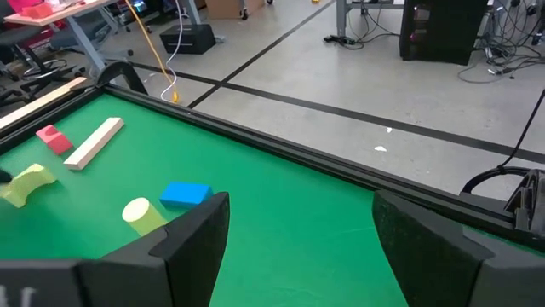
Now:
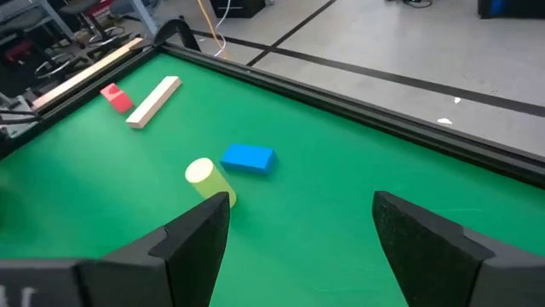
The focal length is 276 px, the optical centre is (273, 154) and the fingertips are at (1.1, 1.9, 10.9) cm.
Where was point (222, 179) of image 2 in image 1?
[159, 217]
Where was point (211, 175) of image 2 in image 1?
[147, 214]
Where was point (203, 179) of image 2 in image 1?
[139, 218]
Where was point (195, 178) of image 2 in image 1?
[131, 217]
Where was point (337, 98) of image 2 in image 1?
[274, 140]
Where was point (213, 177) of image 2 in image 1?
[148, 216]
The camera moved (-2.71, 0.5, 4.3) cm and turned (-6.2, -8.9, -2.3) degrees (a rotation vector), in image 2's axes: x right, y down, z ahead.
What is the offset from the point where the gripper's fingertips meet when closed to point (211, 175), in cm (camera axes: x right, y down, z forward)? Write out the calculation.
Match in image 1: (147, 214)
Lens distortion: small, but there's too little parallax to triangulate reliably
Depth ~ 25.7 cm
Right of the camera = (x - centre x) * depth / focal length = (211 - 273) * 25.7 / 276 = -5.8 cm
Down from the camera = (y - centre y) * depth / focal length = (175 - 154) * 25.7 / 276 = 2.0 cm
From the fingertips = (right, down, depth) - fingertips = (-5.8, 2.0, 25.7) - (1.1, 1.9, 10.9) = (-6.9, 0.1, 14.8) cm
Is that point where the fingertips would close? no
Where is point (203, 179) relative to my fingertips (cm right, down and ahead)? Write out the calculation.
Match in image 1: (139, 218)
Lens distortion: small, but there's too little parallax to triangulate reliably
Depth ~ 25.3 cm
Right of the camera = (x - centre x) * depth / focal length = (203 - 273) * 25.3 / 276 = -6.4 cm
Down from the camera = (y - centre y) * depth / focal length = (179 - 154) * 25.3 / 276 = 2.3 cm
From the fingertips = (right, down, depth) - fingertips = (-6.4, 2.3, 25.3) - (1.1, 1.9, 10.9) = (-7.5, 0.4, 14.4) cm
Is that point where the fingertips would close? no
